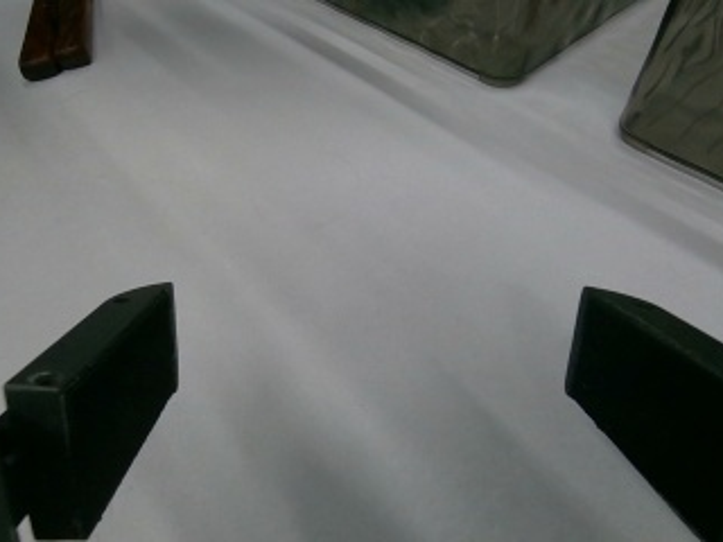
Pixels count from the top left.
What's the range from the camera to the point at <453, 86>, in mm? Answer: ~204 millimeters.
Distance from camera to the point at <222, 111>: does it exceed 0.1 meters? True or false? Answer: True.
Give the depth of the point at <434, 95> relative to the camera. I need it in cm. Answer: ~20.2 centimeters.
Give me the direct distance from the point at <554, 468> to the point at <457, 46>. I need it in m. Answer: ~0.163 meters.
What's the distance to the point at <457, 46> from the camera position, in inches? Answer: ~8.0 inches.
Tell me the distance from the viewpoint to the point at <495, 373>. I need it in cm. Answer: ~13.2 centimeters.
